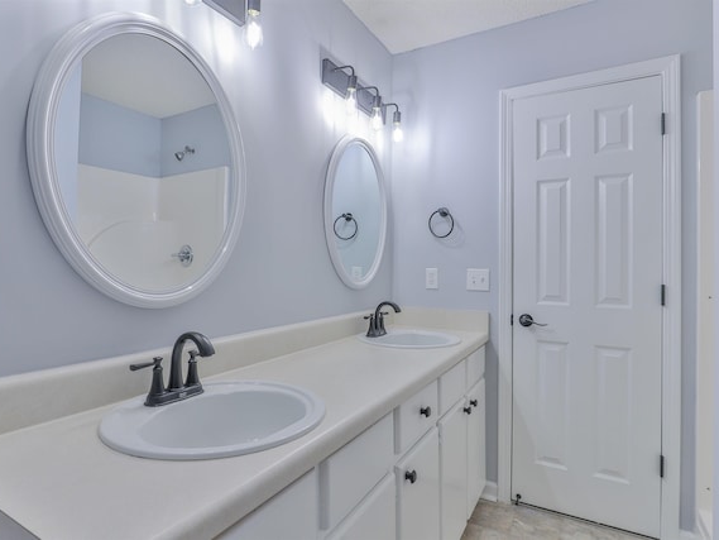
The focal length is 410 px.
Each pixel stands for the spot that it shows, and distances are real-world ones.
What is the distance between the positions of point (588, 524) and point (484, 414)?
2.12ft

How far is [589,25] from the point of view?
200cm

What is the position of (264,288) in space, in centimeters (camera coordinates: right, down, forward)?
(-35, 7, 146)

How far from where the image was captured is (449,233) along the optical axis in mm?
2288

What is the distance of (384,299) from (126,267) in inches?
61.6

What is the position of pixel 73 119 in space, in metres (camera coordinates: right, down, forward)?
(-0.66, -0.35, 0.92)

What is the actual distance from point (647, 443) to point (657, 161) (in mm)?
1256

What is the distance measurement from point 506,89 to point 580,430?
1750 millimetres

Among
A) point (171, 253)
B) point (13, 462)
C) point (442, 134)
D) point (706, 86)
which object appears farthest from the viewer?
point (442, 134)

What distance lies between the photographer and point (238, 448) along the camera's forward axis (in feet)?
2.38

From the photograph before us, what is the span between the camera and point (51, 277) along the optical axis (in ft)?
2.86

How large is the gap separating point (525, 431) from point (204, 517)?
1.93 m

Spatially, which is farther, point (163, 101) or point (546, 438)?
point (546, 438)

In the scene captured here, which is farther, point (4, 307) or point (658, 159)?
point (658, 159)

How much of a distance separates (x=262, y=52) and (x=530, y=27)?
1.47 metres

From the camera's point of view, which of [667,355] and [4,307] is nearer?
[4,307]

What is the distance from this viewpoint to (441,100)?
7.60ft

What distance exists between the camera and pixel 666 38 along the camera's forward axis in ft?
6.08

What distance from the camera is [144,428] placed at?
0.86 meters

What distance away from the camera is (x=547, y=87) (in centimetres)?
206

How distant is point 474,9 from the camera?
204cm

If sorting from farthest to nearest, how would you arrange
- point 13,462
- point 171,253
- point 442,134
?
point 442,134
point 171,253
point 13,462

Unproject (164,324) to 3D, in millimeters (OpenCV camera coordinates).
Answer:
(-545, 152, 1114)
